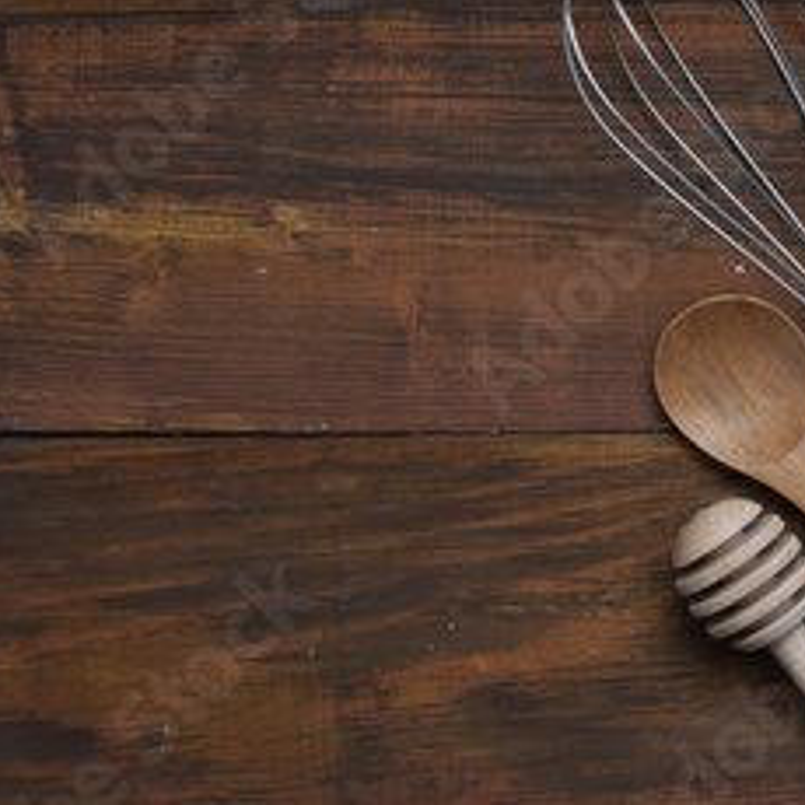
The distance between the lens and the metal wire whisk at (719, 141) is 19 inches.
The picture puts the spoon bowl at (740, 383) at a depth of 19 inches.
The distance between the lens and the honey dipper grooved head at (743, 575) is 18 inches.
The range from the camera to point (439, 327) is 19 inches.
The direct distance between the spoon bowl at (740, 383) and the metal wire whisk at (719, 141) works out to 2 inches.
The distance from the honey dipper grooved head at (743, 575) to point (372, 397) is 3 inches.
Point (372, 397) has a depth from the camera of 19 inches.
